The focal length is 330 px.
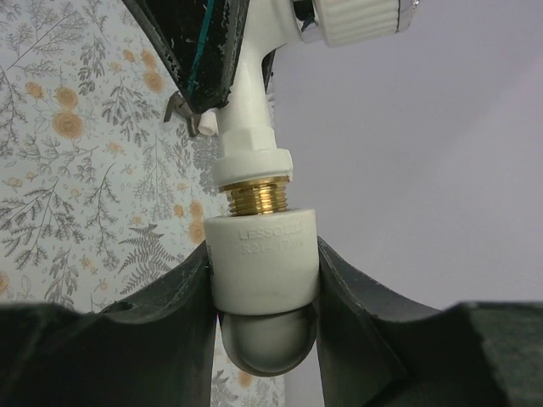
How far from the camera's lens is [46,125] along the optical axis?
1.431 feet

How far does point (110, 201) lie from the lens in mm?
487

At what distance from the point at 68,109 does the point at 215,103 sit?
1.503ft

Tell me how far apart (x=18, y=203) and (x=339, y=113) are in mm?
608

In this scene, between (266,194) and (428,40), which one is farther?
(428,40)

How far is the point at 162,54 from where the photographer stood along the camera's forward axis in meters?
0.101

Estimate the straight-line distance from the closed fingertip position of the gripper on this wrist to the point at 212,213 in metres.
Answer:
0.500

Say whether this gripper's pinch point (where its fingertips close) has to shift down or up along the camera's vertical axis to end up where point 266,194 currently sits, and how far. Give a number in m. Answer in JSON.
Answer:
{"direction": "up", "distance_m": 0.021}

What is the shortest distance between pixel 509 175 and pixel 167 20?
592 millimetres

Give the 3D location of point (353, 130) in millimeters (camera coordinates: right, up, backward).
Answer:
(179, 160, -712)

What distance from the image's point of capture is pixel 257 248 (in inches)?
4.04

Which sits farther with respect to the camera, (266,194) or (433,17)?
(433,17)

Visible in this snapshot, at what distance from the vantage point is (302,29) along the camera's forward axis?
0.347 feet

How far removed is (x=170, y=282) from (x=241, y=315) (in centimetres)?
2.7

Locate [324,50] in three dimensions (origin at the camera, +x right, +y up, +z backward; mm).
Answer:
(130, 369, -791)

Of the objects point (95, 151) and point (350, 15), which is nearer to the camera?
point (350, 15)

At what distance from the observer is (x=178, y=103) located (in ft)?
1.942

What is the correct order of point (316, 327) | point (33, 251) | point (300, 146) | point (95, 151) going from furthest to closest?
point (300, 146)
point (95, 151)
point (33, 251)
point (316, 327)

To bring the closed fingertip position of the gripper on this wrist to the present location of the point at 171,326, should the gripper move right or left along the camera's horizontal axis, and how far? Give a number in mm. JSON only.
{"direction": "left", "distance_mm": 19}

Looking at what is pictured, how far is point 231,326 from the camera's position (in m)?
0.110

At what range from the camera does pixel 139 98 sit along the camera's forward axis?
0.556m

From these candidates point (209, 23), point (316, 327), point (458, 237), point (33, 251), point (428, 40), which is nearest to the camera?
point (209, 23)

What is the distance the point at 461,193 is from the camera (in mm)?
562

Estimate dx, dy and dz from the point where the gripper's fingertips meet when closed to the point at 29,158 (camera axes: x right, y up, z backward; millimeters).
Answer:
(-302, 76, -265)

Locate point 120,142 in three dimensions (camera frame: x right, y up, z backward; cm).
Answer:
(-23.4, 9.6, -51.5)

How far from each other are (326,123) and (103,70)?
45.8cm

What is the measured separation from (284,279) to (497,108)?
0.608 meters
